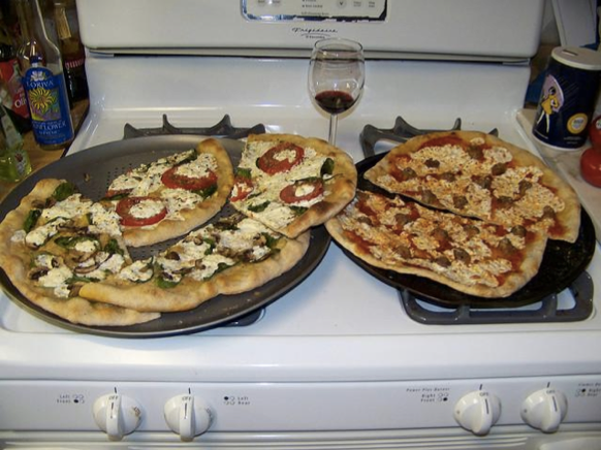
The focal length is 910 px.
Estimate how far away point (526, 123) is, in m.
1.27
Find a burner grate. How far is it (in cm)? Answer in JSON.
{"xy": [203, 131], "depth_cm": 120.8}
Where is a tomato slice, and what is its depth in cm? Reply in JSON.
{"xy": [187, 181], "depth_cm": 109.6}
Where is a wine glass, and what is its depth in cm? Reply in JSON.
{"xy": [336, 77], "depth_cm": 113.3}
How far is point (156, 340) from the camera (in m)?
0.90
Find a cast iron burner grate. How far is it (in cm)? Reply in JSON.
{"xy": [469, 312], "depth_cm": 93.4}
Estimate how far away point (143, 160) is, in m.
1.14
